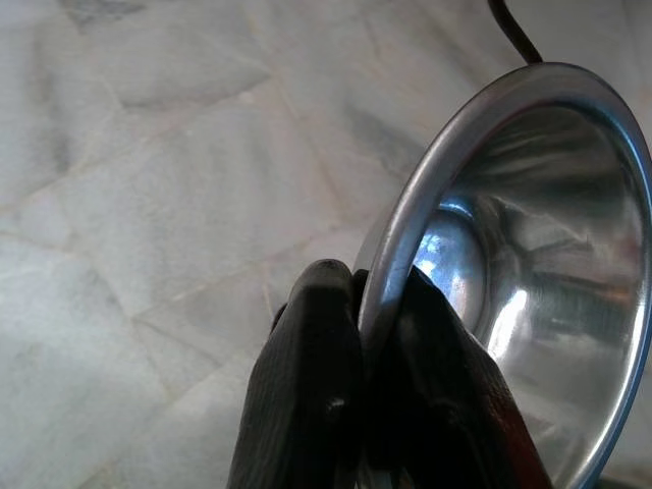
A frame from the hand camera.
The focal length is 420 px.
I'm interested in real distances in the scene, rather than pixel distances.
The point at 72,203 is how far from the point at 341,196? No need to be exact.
Roughly 43cm.
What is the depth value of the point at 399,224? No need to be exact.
7cm from the camera.
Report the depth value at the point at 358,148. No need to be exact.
The depth is 73cm.
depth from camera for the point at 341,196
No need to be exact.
It's roughly 70cm from the lens.
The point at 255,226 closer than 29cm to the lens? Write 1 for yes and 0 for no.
0
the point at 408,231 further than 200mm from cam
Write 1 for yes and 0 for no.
0
